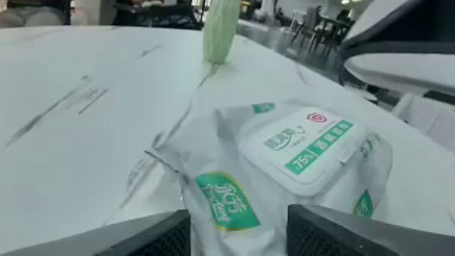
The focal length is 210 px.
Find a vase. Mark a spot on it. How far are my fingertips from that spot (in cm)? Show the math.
Where the fingertips would meet: pixel (248, 202), depth ≈ 11.0 cm
Vase: pixel (222, 27), depth ≈ 33.9 cm
Ahead = object depth - fingertip depth = 33.9 - 11.0 = 22.9 cm
Right of the fingertips ≈ -2.6 cm
Down from the fingertips ≈ -18.1 cm
Total distance = √(ahead² + right² + down²) = √(22.9² + (-2.6)² + (-18.1)²) = 29.3 cm
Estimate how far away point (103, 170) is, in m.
0.127
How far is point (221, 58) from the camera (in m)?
0.376
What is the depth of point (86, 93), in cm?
19.7
